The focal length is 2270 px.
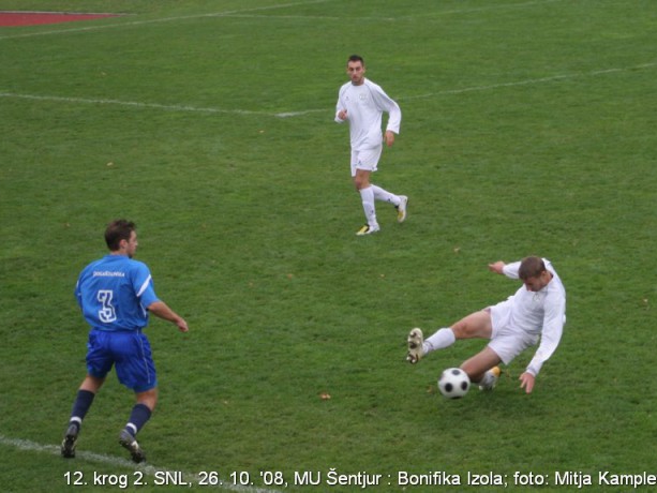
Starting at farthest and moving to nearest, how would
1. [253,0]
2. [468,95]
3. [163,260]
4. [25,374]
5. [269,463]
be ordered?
[253,0]
[468,95]
[163,260]
[25,374]
[269,463]

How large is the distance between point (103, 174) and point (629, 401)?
1852 centimetres

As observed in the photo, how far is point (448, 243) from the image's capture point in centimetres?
2963

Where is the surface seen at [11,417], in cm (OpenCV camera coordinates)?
(-290, 156, 2073)

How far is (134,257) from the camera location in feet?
98.3

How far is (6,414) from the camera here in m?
20.9

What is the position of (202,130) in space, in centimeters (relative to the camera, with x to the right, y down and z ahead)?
(-238, -219, 4281)

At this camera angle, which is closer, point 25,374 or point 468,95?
point 25,374

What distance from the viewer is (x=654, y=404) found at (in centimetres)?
2016

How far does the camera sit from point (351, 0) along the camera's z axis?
74376 millimetres

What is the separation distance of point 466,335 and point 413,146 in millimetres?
18354

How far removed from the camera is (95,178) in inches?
1458

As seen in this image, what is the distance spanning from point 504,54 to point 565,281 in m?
27.8

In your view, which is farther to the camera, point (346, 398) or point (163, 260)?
point (163, 260)

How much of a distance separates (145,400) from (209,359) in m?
4.25

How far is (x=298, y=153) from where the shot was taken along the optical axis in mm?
39187

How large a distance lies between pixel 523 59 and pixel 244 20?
17.5 meters

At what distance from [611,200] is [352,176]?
374cm

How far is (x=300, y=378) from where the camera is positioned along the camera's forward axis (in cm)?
2198

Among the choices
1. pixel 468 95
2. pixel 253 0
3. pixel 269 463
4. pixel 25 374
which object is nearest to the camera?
pixel 269 463

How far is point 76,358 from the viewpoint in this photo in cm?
2343

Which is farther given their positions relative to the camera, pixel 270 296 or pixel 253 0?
pixel 253 0

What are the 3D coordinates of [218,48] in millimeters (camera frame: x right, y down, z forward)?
(-2852, -5109, 58684)
